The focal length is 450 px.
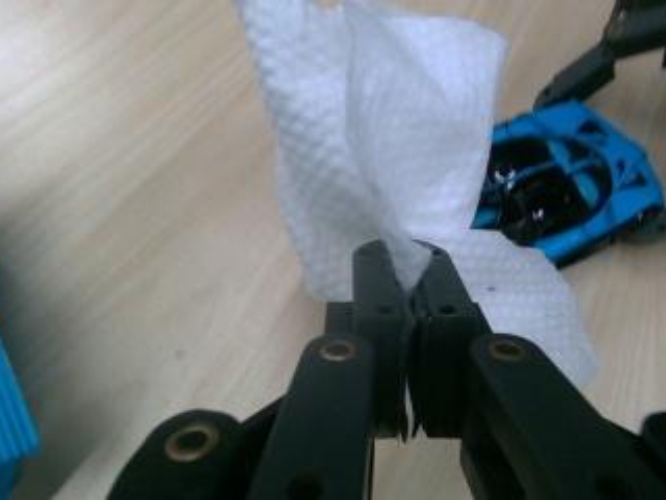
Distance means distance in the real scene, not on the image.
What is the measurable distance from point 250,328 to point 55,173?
0.10m

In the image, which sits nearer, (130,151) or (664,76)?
(130,151)

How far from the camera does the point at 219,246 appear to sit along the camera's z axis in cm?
18.1

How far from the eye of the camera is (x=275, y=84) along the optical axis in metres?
0.09

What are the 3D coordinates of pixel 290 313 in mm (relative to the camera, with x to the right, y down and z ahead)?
(-16, 24, 171)

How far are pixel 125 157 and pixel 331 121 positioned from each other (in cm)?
13.9

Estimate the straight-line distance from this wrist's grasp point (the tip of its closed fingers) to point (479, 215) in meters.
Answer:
0.07

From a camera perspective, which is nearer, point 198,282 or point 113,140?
point 198,282

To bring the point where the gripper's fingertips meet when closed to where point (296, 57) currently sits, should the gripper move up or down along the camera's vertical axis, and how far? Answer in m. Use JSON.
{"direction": "up", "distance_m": 0.046}

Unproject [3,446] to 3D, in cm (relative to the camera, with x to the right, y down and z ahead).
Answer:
(-7.6, 4.6, 10.7)

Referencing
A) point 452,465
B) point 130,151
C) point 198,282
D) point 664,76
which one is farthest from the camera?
point 664,76

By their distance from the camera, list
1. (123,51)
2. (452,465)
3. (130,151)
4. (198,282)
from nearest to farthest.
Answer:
(452,465)
(198,282)
(130,151)
(123,51)

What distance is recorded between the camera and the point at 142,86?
214mm

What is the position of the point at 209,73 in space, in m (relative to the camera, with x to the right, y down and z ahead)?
(-0.060, -0.085, 0.221)

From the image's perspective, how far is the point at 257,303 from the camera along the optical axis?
0.17 meters

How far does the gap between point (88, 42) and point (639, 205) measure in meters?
0.26

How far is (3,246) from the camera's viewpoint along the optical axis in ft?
0.57

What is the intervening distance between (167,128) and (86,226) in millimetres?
56

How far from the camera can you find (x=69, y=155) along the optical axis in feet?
0.64

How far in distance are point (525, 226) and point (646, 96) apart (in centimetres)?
15.5

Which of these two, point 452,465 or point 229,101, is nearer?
point 452,465

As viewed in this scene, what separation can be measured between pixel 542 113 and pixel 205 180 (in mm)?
150

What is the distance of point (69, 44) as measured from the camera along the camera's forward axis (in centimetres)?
22.2

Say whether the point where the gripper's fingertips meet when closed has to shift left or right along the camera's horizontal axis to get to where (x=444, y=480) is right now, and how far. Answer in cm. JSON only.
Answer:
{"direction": "right", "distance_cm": 2.3}

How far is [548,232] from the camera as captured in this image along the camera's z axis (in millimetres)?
164

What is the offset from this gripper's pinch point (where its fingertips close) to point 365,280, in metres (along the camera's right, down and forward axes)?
(-0.009, -0.002, -0.029)

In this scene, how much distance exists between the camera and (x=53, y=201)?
0.18m
